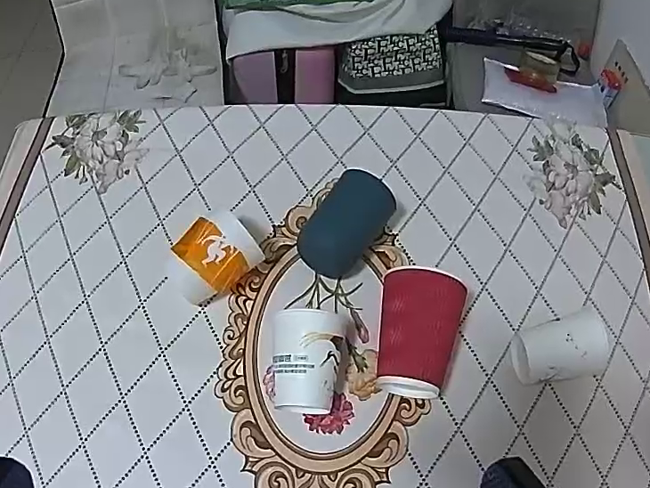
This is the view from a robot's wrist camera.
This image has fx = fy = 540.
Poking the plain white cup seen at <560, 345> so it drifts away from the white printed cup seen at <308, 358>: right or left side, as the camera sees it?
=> left
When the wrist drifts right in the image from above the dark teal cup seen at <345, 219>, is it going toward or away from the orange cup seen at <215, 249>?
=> away from
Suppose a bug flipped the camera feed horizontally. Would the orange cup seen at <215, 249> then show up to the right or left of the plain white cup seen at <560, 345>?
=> right
